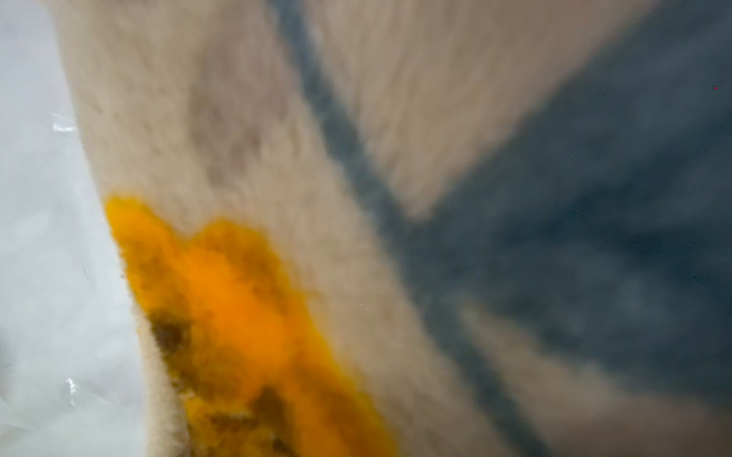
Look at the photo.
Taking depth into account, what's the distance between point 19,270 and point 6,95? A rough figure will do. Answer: 12cm
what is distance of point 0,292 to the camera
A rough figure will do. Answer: 23cm
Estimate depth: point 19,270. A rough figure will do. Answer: 23cm
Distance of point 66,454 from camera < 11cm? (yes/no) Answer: No
